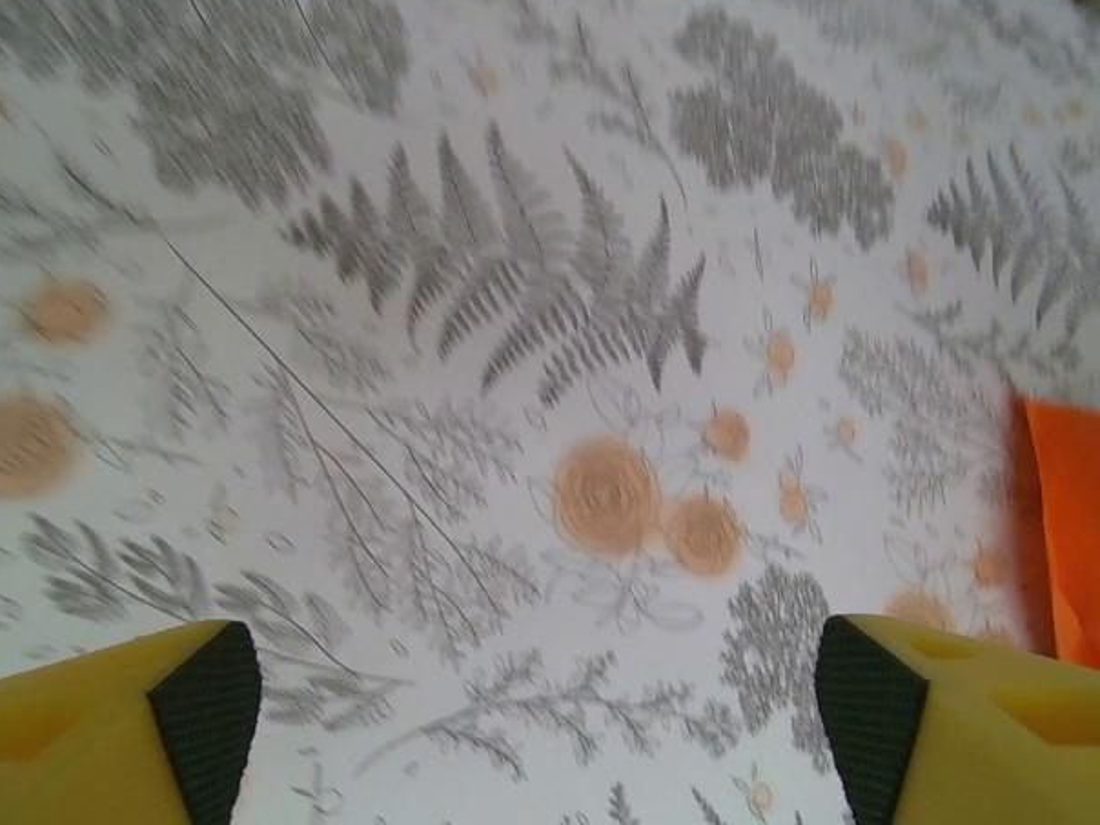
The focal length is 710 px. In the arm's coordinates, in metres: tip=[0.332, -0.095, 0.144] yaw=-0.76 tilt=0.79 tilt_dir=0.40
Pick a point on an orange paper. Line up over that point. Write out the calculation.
Orange paper: pixel (1066, 434)
Going straight down, the gripper lands at: (371, 607)
Gap right in the image ≈ 0.294 m
Gap up in the image ≈ 0.065 m
Image right, in the arm's axes = (cos(yaw), sin(yaw)) = (cos(-0.76), sin(-0.76)) = (0.725, -0.689)
Image up, in the arm's axes = (-sin(yaw), cos(yaw)) = (0.689, 0.725)
Move = gap right · image right + gap up · image up = 0.294 · (0.725, -0.689) + 0.065 · (0.689, 0.725) = (0.258, -0.155) m
Goal = tip + move = (0.332, -0.095) + (0.258, -0.155) = (0.590, -0.250) m
Length of the move = √(0.258² + (-0.155)²) = 0.301 m
Already lined up (within 0.02 m)? 0.301 ≥ 0.02, so no
